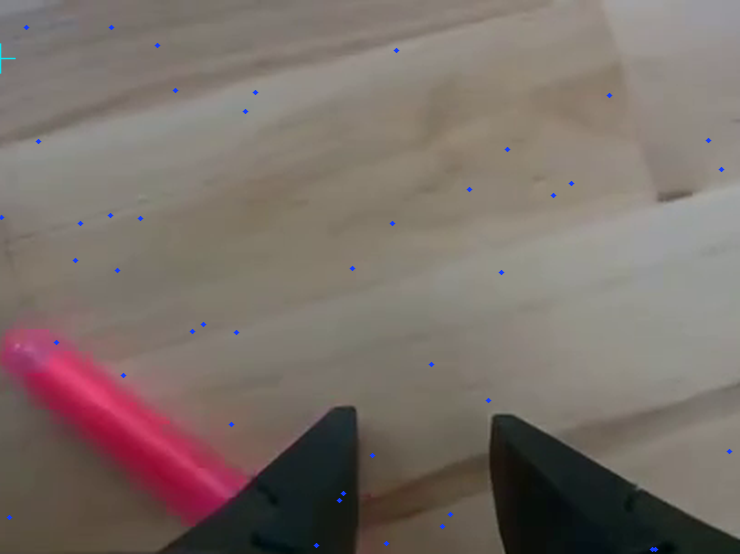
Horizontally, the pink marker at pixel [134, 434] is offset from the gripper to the left.
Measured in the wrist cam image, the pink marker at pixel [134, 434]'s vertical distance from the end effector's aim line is 0.5 centimetres up.
